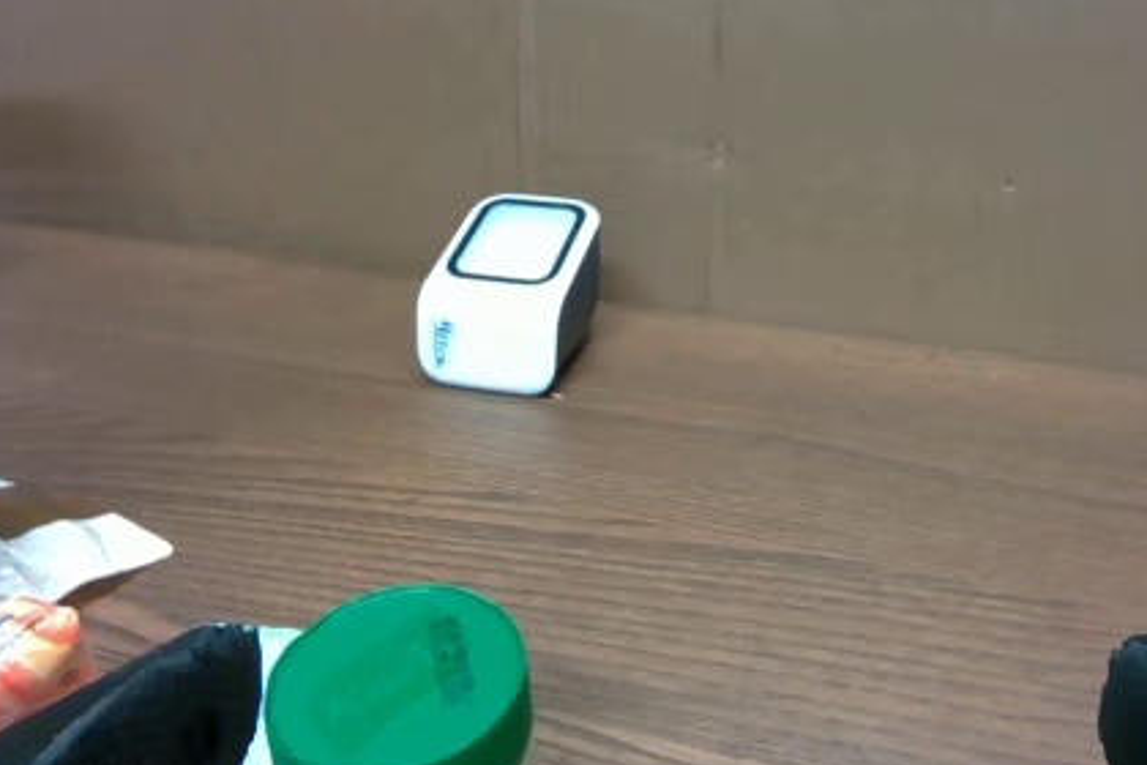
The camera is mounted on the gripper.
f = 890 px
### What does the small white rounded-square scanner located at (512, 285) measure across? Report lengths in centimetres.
10

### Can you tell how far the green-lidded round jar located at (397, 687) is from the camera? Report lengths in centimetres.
22

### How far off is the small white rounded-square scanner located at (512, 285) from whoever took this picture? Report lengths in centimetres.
52

